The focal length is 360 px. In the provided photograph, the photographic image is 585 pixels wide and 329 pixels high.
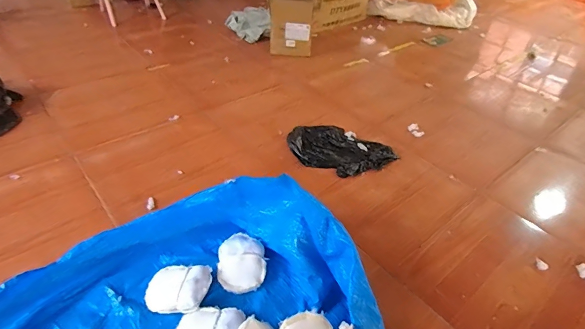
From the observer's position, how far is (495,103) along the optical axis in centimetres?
210.5

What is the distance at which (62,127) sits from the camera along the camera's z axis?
180.4 cm

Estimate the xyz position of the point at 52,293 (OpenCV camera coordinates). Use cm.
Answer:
(-68.3, 37.0, 104.7)

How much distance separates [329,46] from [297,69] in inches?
15.16

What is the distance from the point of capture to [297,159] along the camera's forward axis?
63.98 inches

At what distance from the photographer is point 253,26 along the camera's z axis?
2648 millimetres

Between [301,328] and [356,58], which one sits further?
[356,58]

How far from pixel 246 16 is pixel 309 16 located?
1.742 ft

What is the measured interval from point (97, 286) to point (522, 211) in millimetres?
1721

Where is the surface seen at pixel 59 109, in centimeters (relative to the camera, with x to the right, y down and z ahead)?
(-121.7, -28.7, 193.9)

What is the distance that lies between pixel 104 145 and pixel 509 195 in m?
1.893

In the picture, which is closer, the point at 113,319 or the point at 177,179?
the point at 113,319

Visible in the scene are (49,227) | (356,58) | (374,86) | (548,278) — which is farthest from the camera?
(356,58)

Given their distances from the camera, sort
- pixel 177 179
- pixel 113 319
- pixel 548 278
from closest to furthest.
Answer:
pixel 113 319 < pixel 548 278 < pixel 177 179

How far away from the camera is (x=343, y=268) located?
1.005 metres

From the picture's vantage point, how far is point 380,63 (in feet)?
8.354

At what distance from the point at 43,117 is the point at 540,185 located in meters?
2.528

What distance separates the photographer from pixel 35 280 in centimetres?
104.5

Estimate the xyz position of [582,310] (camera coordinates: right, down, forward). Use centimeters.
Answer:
(90.6, 45.4, 106.2)

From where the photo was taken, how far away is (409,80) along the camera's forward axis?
7.747 feet

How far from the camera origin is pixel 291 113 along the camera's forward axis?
76.14 inches

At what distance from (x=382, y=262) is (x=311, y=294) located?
30.3 centimetres

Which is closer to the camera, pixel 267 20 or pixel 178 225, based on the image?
pixel 178 225
